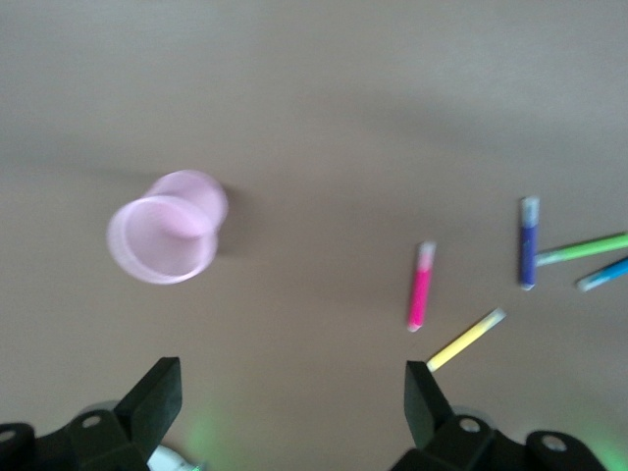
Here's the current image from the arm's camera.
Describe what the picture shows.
A pale pink cup and several colorful markers lie on a plain grayish surface, with two black gripper fingers at the bottom edge.
What is the depth gap between the gripper fingertips and the pink marker at pixel x=420, y=300, along the approach direction only?
34.3 cm.
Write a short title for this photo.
Cup and scattered markers
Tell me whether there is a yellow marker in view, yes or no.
Yes, there is.
